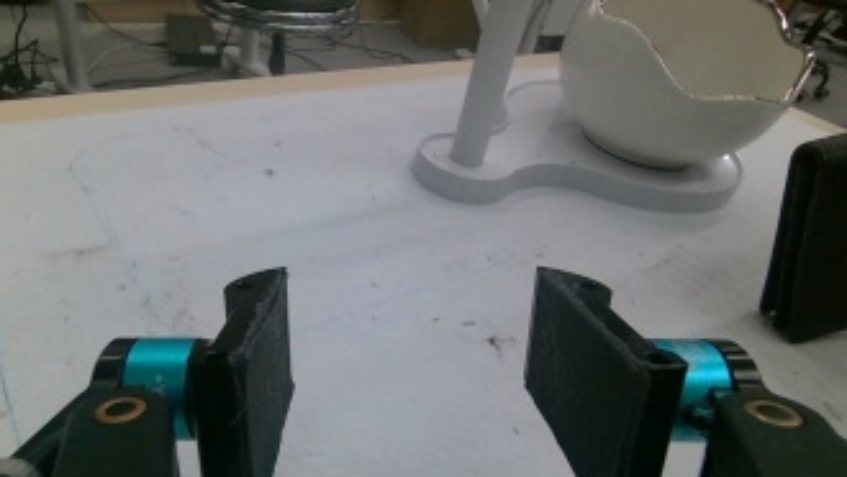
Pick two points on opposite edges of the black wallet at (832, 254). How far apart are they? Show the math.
Real size ~ 9.0 cm
Opposite edges: (832, 137), (832, 332)
Size in pixels = 332 - 137 = 195 px
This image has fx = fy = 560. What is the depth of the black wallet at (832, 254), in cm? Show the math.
Depth = focal length * real size / size in pixels = 560 * 9.0 / 195 = 25.8 cm
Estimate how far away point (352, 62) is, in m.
2.19
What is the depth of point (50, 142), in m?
0.29
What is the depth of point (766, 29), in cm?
34.2
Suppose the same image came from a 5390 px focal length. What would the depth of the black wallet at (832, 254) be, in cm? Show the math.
Depth = focal length * real size / size in pixels = 5390 * 9.0 / 195 = 248.8 cm
